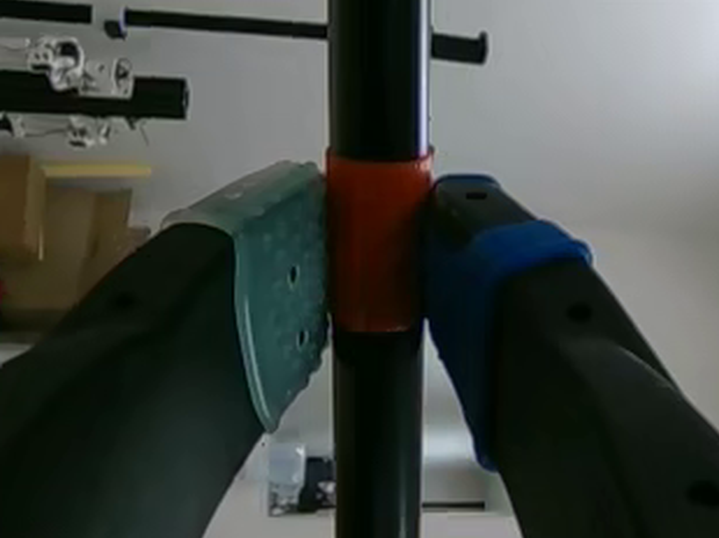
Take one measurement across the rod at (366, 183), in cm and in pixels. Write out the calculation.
Real size ≈ 1.3 cm
Opposite edges: (328, 183), (427, 183)
Size in pixels = 427 − 328 = 99 px
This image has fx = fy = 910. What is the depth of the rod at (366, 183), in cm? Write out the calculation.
Distance = focal length × real size ÷ size in pixels = 910 × 1.3 ÷ 99 = 11.9 cm
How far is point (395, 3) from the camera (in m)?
0.110
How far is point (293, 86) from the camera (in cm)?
204.6
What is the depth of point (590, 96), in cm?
207.0
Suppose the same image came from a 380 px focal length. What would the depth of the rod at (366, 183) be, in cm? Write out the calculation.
Distance = focal length × real size ÷ size in pixels = 380 × 1.3 ÷ 99 = 5.0 cm
